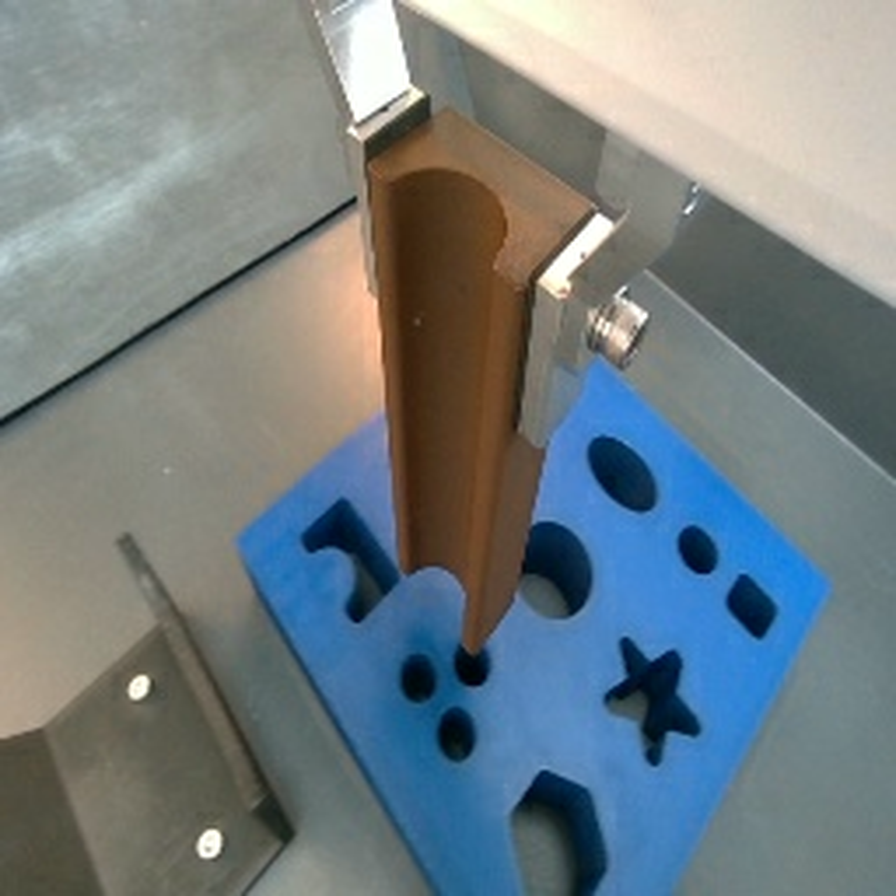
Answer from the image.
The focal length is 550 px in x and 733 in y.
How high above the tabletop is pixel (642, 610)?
50 millimeters.

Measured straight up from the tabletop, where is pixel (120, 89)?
88 millimeters.

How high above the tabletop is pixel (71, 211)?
54 millimeters.

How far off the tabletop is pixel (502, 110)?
21 millimeters.

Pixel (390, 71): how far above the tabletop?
246 millimeters.

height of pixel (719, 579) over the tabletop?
50 millimeters.

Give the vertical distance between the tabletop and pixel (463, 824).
51 millimeters.

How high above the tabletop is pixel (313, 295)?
0 millimeters.

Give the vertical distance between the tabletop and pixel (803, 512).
0 millimeters.

